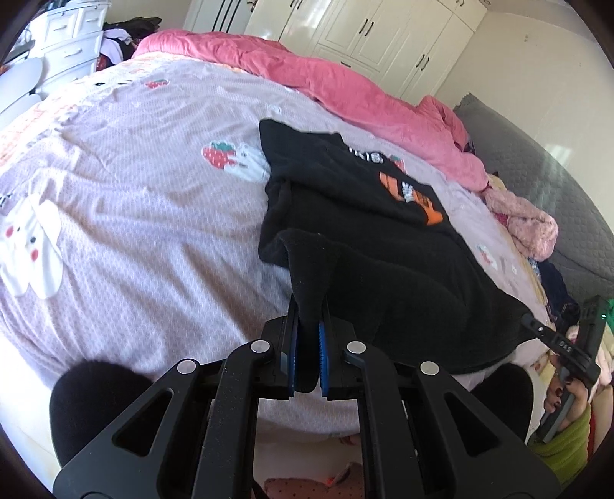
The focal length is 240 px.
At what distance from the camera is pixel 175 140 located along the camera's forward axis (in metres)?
0.260

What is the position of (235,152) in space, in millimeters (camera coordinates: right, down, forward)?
(-97, -126, 295)

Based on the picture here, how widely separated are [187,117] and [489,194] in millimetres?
1248

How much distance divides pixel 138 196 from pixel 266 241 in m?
0.131

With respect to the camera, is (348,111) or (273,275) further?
(348,111)

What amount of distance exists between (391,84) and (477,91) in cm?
106.0

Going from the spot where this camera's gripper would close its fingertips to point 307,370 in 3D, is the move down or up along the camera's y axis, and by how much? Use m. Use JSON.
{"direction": "down", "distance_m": 0.021}

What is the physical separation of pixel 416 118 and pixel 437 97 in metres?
2.619

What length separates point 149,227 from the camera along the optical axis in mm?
166

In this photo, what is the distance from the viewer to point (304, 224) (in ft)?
0.780

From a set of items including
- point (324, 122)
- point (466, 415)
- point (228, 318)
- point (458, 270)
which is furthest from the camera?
point (324, 122)

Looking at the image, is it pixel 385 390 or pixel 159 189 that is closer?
pixel 385 390

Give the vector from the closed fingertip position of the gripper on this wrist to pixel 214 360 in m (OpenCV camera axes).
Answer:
(-0.063, 0.044, 0.008)

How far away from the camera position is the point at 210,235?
0.620ft

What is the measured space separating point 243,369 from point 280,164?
262mm

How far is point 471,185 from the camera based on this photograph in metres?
0.741

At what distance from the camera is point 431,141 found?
0.597 m

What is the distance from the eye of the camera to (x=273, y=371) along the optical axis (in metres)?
0.068

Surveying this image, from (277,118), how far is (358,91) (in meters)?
0.338

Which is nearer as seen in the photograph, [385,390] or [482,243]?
[385,390]

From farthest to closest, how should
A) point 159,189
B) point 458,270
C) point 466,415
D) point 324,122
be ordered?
point 324,122 > point 458,270 > point 159,189 > point 466,415

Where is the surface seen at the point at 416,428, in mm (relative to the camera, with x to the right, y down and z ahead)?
(33, 56, 50)

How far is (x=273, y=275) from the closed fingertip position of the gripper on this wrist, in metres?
0.071

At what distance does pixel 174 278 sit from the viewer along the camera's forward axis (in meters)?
0.153

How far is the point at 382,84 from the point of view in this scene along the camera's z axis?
2255 mm

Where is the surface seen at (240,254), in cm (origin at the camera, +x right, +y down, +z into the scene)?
(-5.5, 0.8, 19.1)

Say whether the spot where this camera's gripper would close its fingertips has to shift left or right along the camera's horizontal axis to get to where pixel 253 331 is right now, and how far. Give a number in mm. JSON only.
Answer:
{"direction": "left", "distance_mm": 38}
